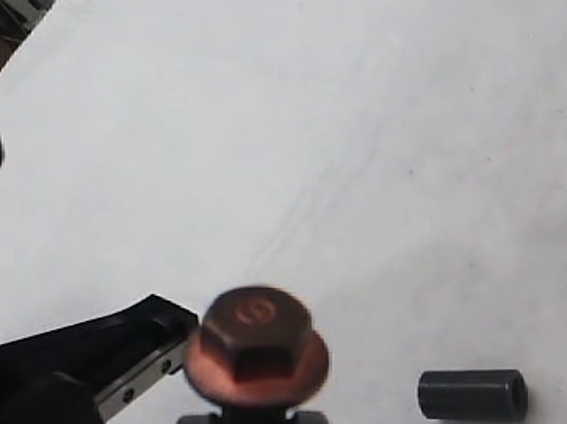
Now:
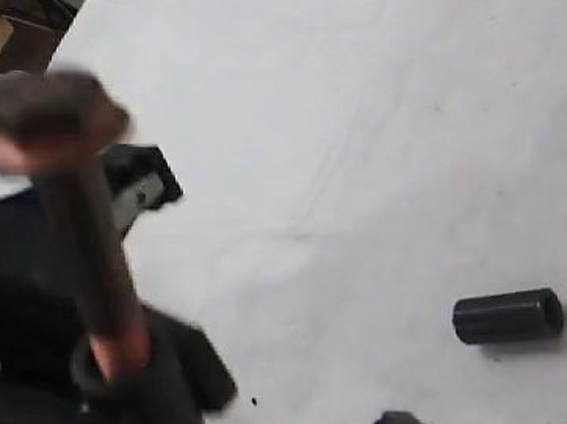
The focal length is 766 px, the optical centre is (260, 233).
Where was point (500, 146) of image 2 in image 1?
[472, 218]
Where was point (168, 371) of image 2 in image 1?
moved
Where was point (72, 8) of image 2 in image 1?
[21, 16]
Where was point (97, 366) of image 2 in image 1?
moved
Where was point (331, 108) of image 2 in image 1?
[299, 158]
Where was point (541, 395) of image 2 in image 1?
out of view
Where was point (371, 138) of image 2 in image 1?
[339, 194]
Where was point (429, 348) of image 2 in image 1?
[386, 417]
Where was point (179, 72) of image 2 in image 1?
[139, 100]
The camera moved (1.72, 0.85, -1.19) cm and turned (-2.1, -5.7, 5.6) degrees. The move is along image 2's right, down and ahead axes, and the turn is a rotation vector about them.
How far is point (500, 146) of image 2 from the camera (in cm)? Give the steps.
Same point in image 1: (472, 218)
Lens distortion: small
Without the rotation = (472, 218) rotated by (2.1, 5.7, -5.6) degrees = (553, 164)
Disparity in x = 553 − 500 = 53 px
Pixels from centre = 553 − 260 = 293 px
Depth = (focal length × move right − pixels from centre × move ahead) ÷ disparity = (766 × 1.72 − 293 × (-1.19)) ÷ 53 = (1317.52 − (-348.67)) ÷ 53 = 1666.19 ÷ 53 = 31.4 cm
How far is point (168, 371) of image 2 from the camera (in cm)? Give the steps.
Same point in image 1: it moved, so can't triangulate
Depth ≈ 13.4 cm
